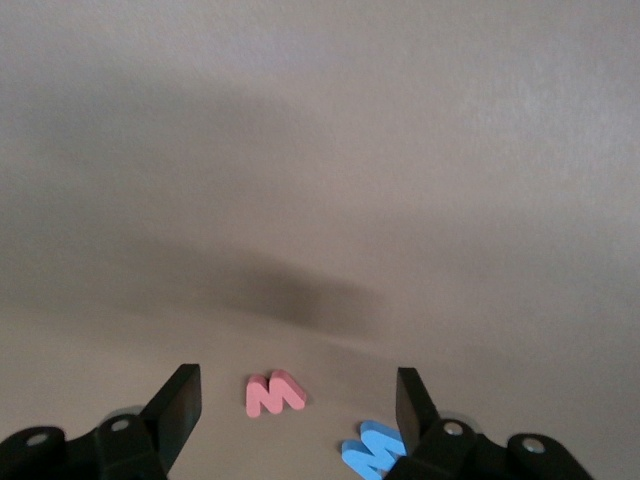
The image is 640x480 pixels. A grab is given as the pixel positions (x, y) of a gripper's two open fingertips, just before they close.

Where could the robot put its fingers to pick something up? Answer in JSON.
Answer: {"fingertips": [[259, 358], [284, 419]]}

